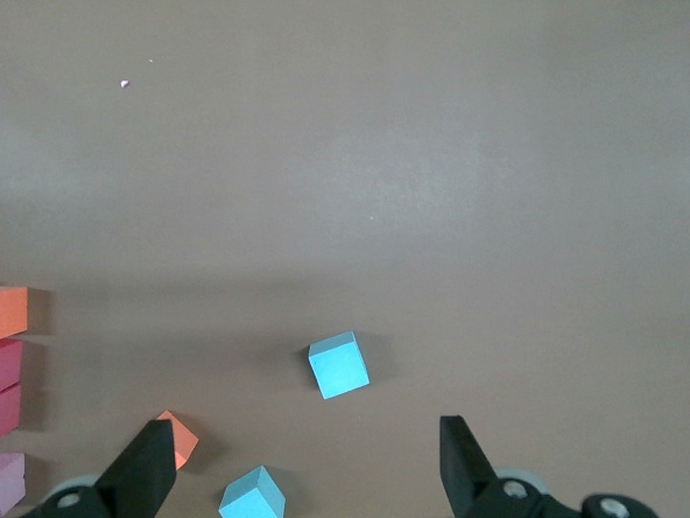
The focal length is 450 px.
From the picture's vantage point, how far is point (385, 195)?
604mm

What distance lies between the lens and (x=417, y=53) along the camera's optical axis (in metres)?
0.591

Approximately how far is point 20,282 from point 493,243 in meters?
0.642

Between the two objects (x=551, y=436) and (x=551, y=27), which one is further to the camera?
(x=551, y=436)

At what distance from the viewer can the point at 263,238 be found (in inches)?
23.75

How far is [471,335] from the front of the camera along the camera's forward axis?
2.041ft

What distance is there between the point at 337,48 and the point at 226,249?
11.87 inches

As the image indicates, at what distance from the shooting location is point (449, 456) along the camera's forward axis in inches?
5.44

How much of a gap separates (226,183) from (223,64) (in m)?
0.154

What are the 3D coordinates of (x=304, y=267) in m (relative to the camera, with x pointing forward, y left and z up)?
(0.608, 0.054, -0.012)

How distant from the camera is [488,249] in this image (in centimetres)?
61.4

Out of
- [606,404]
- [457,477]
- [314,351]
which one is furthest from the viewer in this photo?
[606,404]

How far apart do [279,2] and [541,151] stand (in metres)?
0.397

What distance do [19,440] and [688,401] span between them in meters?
0.939

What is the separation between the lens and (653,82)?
603 millimetres

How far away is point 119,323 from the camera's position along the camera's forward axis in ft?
1.986

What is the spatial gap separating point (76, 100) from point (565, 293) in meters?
0.705

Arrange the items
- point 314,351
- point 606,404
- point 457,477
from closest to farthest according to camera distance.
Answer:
point 457,477, point 314,351, point 606,404

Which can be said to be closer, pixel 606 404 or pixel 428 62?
pixel 428 62

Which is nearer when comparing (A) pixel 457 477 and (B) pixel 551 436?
(A) pixel 457 477

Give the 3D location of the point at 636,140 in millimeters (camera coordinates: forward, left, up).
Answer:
(608, -394, 160)

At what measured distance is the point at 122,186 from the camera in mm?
591

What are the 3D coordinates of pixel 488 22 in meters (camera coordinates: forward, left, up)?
(0.591, -0.189, 0.310)
